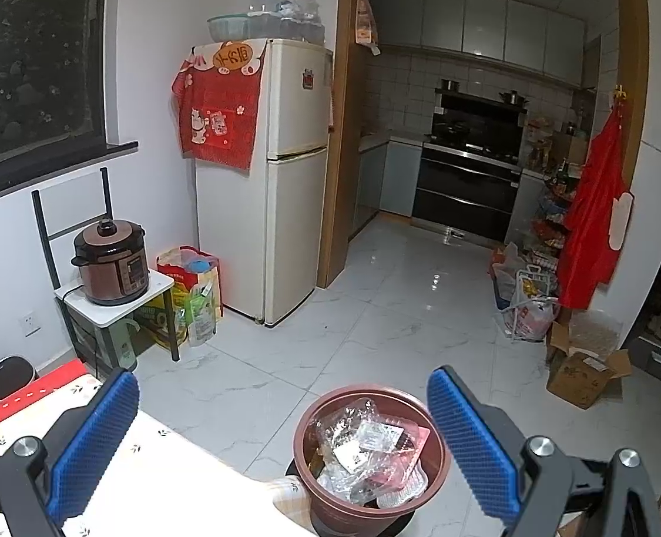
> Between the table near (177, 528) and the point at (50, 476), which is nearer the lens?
The point at (50, 476).
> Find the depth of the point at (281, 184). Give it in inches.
About 58.2in.
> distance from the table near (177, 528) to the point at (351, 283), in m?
About 2.014m.
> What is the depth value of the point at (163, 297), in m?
About 1.364m.
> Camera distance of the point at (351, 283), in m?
About 2.299m.
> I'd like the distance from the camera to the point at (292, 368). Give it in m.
About 1.594m.
